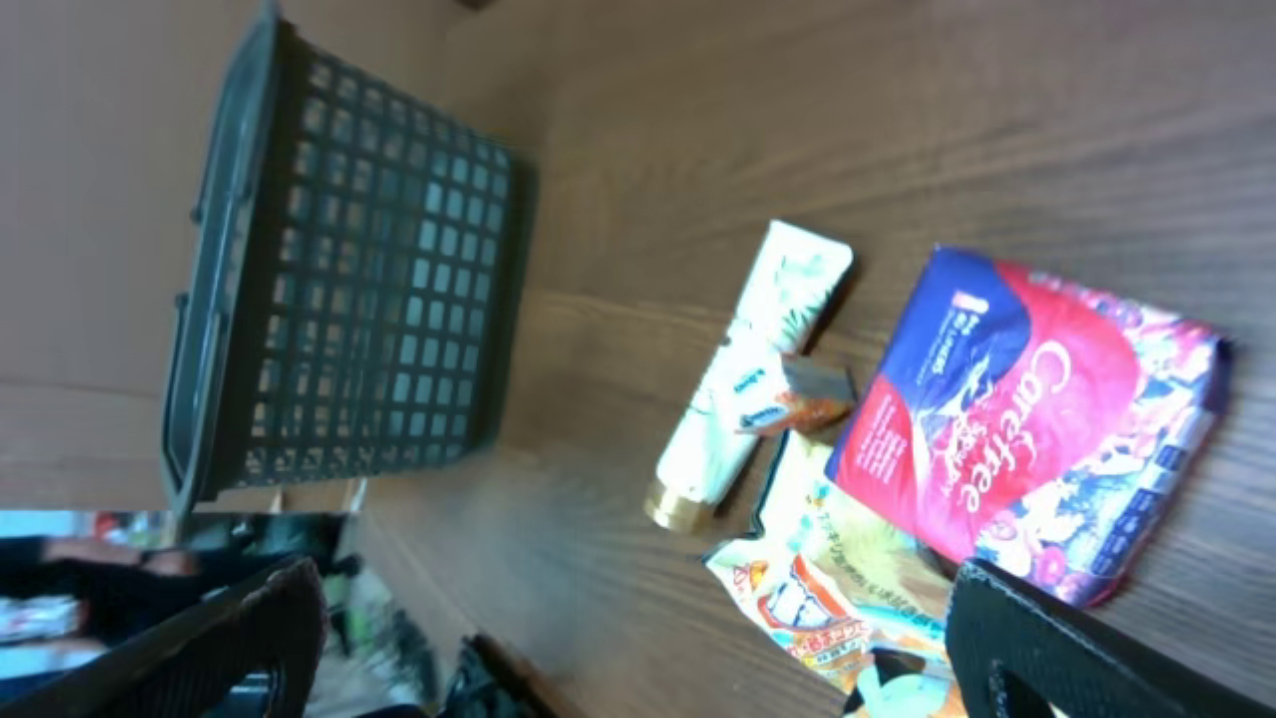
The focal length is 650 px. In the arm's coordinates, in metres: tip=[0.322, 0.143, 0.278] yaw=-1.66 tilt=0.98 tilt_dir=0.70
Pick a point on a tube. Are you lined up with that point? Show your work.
Tube: at (804, 260)
Going straight down, the gripper lands at: (1066, 528)
Gap right in the picture ~ -0.132 m
Gap up in the picture ~ 0.153 m
Picture right, in the arm's axes = (cos(yaw), sin(yaw)) = (cos(-1.66), sin(-1.66)) = (-0.089, -0.996)
Picture up, in the arm's axes = (-sin(yaw), cos(yaw)) = (0.996, -0.089)
Move = gap right * picture right + gap up * picture up = -0.132 * (-0.089, -0.996) + 0.153 * (0.996, -0.089) = (0.164, 0.118) m
Target = tip + move = (0.322, 0.143) + (0.164, 0.118) = (0.486, 0.261) m
Distance to move = sqrt(0.164**2 + 0.118**2) = 0.202 m
Lined up (within 0.02 m)? 0.202 >= 0.02, so no
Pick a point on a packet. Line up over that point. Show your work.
Packet: at (1043, 399)
Going straight down, the gripper lands at: (1066, 528)
Gap right in the picture ~ -0.003 m
Gap up in the picture ~ 0.051 m
Picture right, in the arm's axes = (cos(yaw), sin(yaw)) = (cos(-1.66), sin(-1.66)) = (-0.089, -0.996)
Picture up, in the arm's axes = (-sin(yaw), cos(yaw)) = (0.996, -0.089)
Move = gap right * picture right + gap up * picture up = -0.003 * (-0.089, -0.996) + 0.051 * (0.996, -0.089) = (0.051, -0.002) m
Target = tip + move = (0.322, 0.143) + (0.051, -0.002) = (0.373, 0.141) m
Distance to move = sqrt(0.051**2 + (-0.002)**2) = 0.051 m
Lined up to begin with (within 0.02 m)? 0.051 >= 0.02, so no
